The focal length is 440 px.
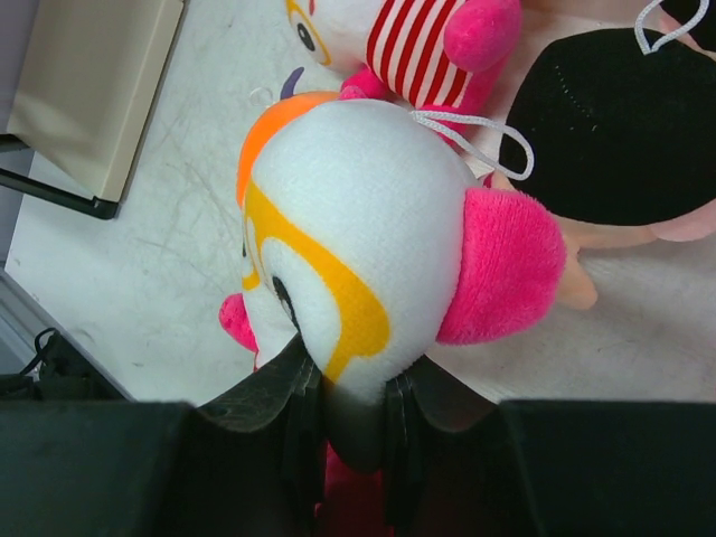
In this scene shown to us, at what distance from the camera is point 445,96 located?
29.1 cm

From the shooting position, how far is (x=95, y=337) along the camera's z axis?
0.535 meters

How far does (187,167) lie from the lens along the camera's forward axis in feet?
1.514

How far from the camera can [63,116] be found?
0.527m

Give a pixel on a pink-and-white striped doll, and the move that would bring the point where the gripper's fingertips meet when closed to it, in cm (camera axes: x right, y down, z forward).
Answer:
(358,224), offset (0.4, -2.8, -5.3)

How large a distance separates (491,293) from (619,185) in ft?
0.411

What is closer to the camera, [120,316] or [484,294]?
[484,294]

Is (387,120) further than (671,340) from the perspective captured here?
No

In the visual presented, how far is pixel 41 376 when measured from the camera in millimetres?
567

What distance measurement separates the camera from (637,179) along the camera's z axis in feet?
0.615

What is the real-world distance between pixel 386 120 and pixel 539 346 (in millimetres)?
239

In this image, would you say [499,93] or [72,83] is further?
[72,83]

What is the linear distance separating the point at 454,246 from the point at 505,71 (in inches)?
10.31

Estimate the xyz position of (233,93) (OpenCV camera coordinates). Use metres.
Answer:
(-0.121, -0.171, 0.433)

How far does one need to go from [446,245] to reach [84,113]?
553 mm

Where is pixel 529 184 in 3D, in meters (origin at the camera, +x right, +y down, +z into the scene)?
(0.089, -0.042, 0.223)

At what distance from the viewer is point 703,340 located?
10.15 inches

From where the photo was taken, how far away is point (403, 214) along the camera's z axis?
98mm
